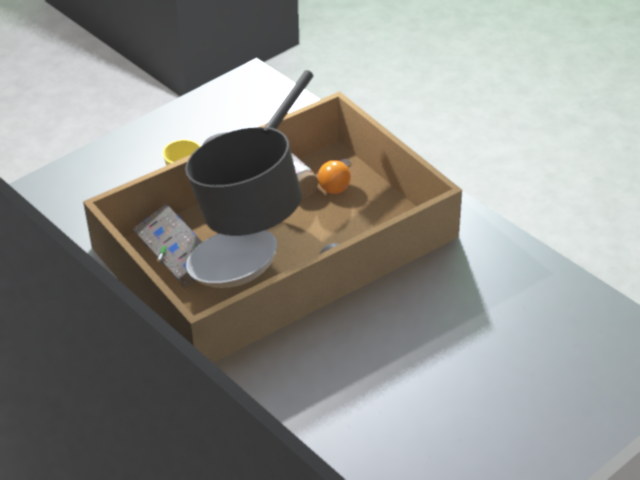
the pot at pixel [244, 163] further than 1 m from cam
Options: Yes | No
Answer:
Yes
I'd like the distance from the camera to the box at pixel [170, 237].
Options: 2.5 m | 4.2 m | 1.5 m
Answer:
2.5 m
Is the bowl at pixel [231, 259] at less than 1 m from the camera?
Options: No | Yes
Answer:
No
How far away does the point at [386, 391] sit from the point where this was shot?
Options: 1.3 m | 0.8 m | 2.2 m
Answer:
2.2 m
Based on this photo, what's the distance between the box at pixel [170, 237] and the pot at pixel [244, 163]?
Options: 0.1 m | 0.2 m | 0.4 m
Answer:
0.2 m
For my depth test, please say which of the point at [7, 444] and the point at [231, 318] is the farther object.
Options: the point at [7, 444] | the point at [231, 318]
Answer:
the point at [7, 444]
